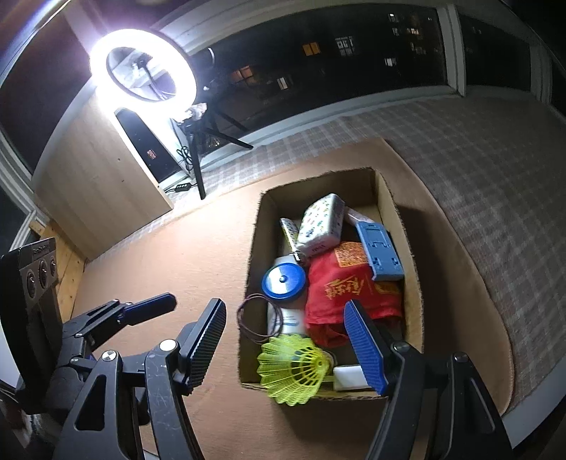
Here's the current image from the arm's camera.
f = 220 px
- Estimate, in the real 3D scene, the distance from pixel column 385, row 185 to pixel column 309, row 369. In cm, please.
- 21.5cm
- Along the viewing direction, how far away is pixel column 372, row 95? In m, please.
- 0.471m
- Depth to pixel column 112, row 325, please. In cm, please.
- 13.8cm
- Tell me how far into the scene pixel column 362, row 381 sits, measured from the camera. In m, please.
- 0.156m
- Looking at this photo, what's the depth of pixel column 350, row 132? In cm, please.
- 43.4cm
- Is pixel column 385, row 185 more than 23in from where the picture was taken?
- no
